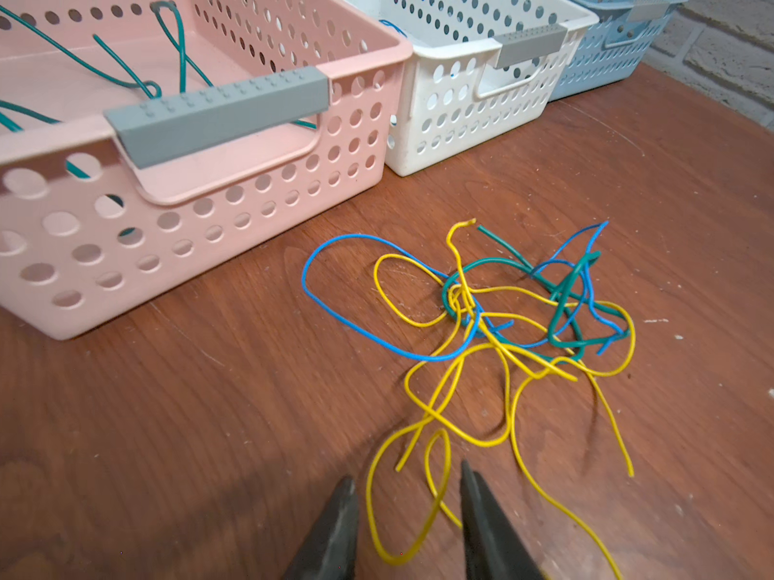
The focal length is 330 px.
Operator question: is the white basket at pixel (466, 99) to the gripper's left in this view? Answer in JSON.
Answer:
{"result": false}
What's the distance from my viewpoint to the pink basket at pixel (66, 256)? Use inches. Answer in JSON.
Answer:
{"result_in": 4.6}
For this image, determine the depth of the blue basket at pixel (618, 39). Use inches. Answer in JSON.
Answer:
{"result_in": 13.4}
